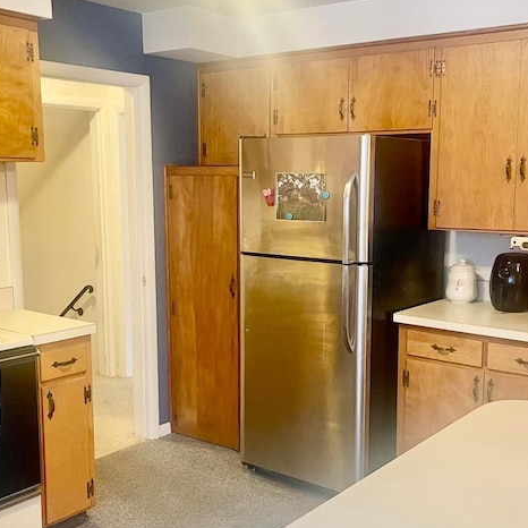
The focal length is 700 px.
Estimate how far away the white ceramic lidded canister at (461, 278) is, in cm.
351.8
